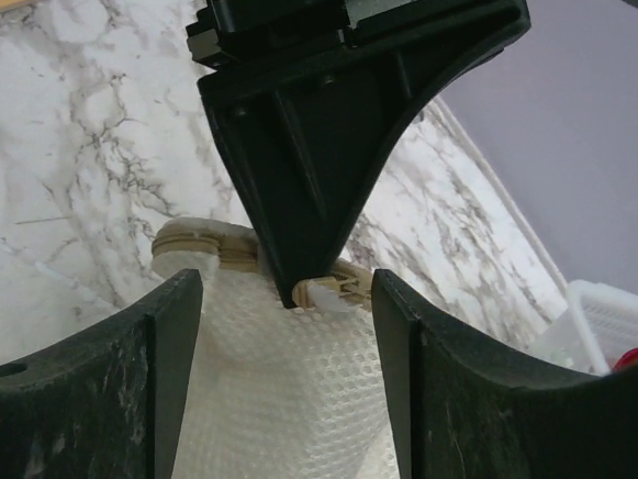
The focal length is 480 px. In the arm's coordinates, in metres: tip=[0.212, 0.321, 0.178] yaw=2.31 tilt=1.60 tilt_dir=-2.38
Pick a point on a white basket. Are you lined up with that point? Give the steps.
White basket: pixel (614, 322)
Where the gripper would land if lowered straight down: (227, 333)
Error right in the image: about 0.385 m
Error up in the image: about 0.129 m
Image right, in the arm's axes = (cos(yaw), sin(yaw)) = (cos(2.31), sin(2.31)) = (-0.674, 0.739)
Image up, in the arm's axes = (-sin(yaw), cos(yaw)) = (-0.739, -0.674)
Move = error right * image right + error up * image up = 0.385 * (-0.674, 0.739) + 0.129 * (-0.739, -0.674) = (-0.355, 0.198) m
Target = tip + move = (0.212, 0.321) + (-0.355, 0.198) = (-0.143, 0.519) m
Distance to move = sqrt((-0.355)^2 + 0.198^2) = 0.406 m
Lined up (within 0.02 m)? 0.406 >= 0.02, so no
